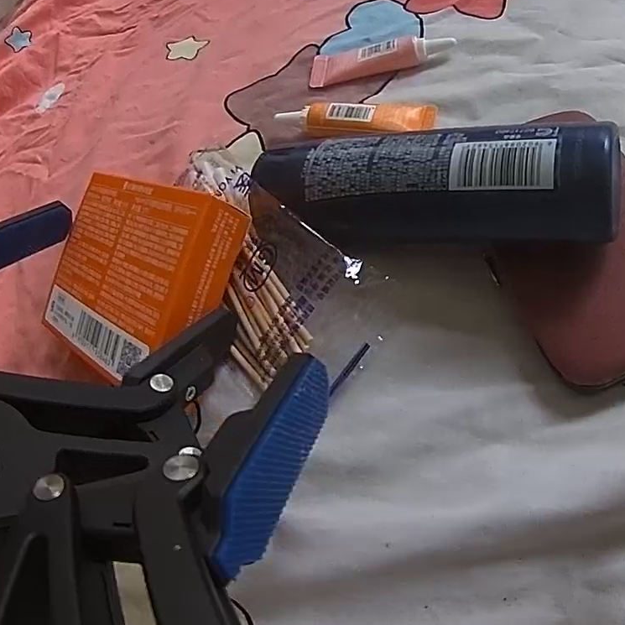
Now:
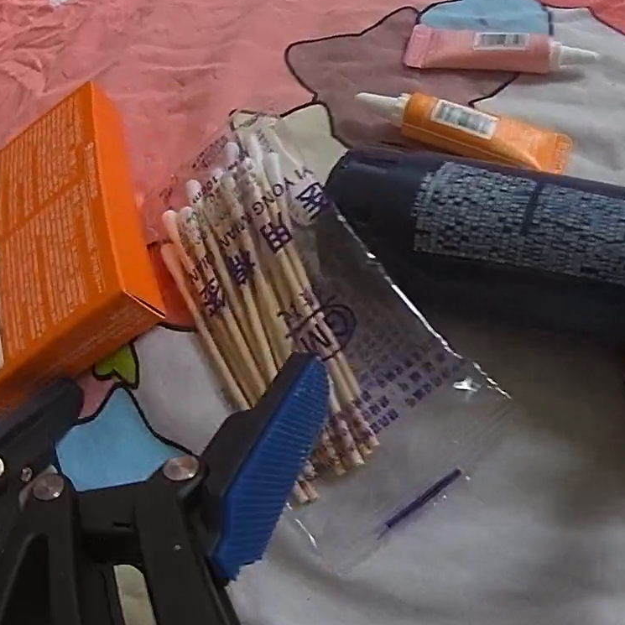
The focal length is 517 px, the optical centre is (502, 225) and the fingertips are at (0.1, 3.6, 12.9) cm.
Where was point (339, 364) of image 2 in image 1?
[272, 280]
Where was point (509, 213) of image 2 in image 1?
[359, 159]
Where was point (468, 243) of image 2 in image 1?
[336, 186]
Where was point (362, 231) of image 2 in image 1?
[276, 195]
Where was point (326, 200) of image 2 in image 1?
[252, 181]
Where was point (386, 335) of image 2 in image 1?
[298, 254]
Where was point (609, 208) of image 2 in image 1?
[425, 140]
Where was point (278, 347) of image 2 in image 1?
[234, 285]
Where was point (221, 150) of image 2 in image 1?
[185, 178]
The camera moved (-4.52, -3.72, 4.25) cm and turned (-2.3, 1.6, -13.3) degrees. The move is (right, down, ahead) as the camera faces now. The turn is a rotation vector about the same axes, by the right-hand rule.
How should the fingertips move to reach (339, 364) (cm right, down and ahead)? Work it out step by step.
Same point in image 1: (272, 280)
Lens distortion: large, but it has little effect on this depth
Without the rotation = (272, 280) rotated by (2.3, -1.6, 13.3) degrees = (251, 203)
Parallax in y = 203 - 364 = -161 px
Pixels from centre = 203 - 225 = -22 px
Depth = (focal length × move down - pixels from centre × move ahead) / parallax = (517 × (-3.72) - (-22) × 4.25) / (-161) = (-1923.24 - (-93.5)) / (-161) = -1829.74 / (-161) = 11.4 cm
Right of the camera ≈ -3.8 cm
Down from the camera ≈ 3.3 cm
From the fingertips = (right, down, depth) - fingertips = (-3.8, 3.3, 11.4) - (0.1, 3.6, 12.9) = (-3.9, -0.3, -1.5) cm
Would closing now pinch that exact spot? maybe
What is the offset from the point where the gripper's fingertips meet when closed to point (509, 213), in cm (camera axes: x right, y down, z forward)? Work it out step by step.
Same point in image 1: (359, 159)
Lens distortion: small
Without the rotation = (359, 159) rotated by (2.3, -1.6, 13.3) degrees = (364, 104)
Parallax in x = 364 - 509 = -145 px
Pixels from centre = 364 - 502 = -138 px
Depth = (focal length × move right - pixels from centre × move ahead) / parallax = (517 × (-4.52) - (-138) × 4.25) / (-145) = (-2336.84 - (-586.5)) / (-145) = -1750.34 / (-145) = 12.1 cm
Right of the camera = (x - centre x) × depth / focal length = (509 - 502) × 12.1 / 517 = 0.2 cm
Down from the camera = (y - centre y) × depth / focal length = (213 - 225) × 12.1 / 517 = -0.3 cm
From the fingertips = (right, down, depth) - fingertips = (0.2, -0.3, 12.1) - (0.1, 3.6, 12.9) = (0.1, -3.9, -0.8) cm
Would closing now pinch that exact spot? no
